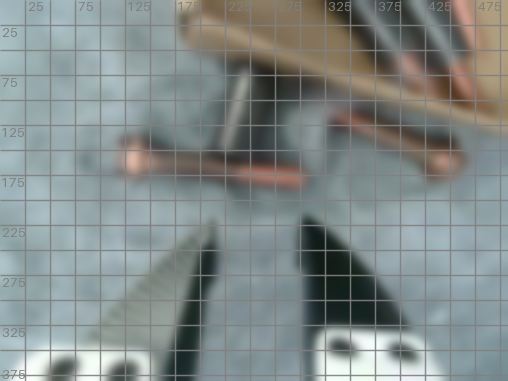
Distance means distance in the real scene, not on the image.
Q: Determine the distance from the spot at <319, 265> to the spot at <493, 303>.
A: About 10.5 cm apart.
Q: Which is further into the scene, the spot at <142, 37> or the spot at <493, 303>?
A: The spot at <493, 303> is further.
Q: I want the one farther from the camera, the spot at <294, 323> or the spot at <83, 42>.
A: The more distant is the spot at <294, 323>.
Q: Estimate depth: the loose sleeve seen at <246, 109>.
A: About 12.9 cm.
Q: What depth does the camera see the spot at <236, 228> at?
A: That's 14.6 cm.
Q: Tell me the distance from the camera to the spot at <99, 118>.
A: Roughly 13.5 cm from the viewpoint.
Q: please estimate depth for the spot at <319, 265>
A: The camera is 10.7 cm from the spot at <319, 265>.
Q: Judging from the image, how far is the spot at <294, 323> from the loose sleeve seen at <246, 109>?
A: ~9.2 cm
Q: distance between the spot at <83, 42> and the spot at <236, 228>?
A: It comes to 9.0 cm.
